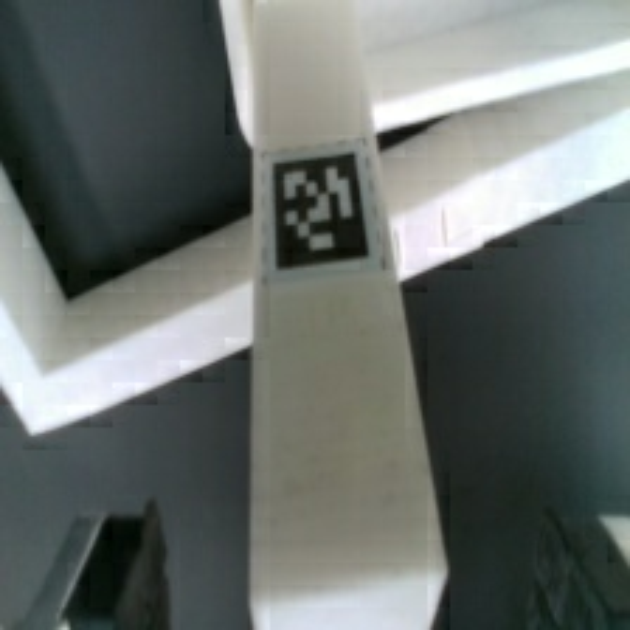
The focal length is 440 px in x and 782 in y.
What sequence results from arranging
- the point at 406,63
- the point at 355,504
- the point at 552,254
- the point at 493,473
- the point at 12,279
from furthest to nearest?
the point at 493,473, the point at 552,254, the point at 12,279, the point at 406,63, the point at 355,504

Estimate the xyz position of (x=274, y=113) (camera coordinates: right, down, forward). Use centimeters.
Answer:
(-1.2, -2.9, 11.5)

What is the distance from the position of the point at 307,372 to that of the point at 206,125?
133mm

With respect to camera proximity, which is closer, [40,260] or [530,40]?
[530,40]

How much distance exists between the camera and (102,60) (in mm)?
183

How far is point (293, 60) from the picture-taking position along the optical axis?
0.124 meters

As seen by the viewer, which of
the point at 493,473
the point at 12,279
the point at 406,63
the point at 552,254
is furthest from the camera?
the point at 493,473

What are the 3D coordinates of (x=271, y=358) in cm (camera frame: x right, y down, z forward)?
(-0.9, 0.5, 8.5)

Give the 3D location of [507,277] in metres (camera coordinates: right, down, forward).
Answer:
(0.100, -0.010, 0.237)

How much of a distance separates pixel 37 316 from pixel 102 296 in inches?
1.10

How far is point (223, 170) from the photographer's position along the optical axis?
205 millimetres

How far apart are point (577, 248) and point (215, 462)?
220mm

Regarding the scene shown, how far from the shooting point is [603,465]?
12.06 inches

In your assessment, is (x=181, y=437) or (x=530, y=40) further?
(x=181, y=437)

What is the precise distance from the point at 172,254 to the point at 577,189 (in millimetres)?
183

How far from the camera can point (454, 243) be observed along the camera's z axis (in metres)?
0.191

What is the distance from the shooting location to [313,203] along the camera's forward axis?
101mm

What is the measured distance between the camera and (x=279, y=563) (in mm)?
70

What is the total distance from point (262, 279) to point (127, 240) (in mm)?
150

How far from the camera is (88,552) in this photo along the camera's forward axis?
2.99 inches

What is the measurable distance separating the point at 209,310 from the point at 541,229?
0.543 ft

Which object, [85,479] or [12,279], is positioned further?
[85,479]

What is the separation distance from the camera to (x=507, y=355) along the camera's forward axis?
260 millimetres
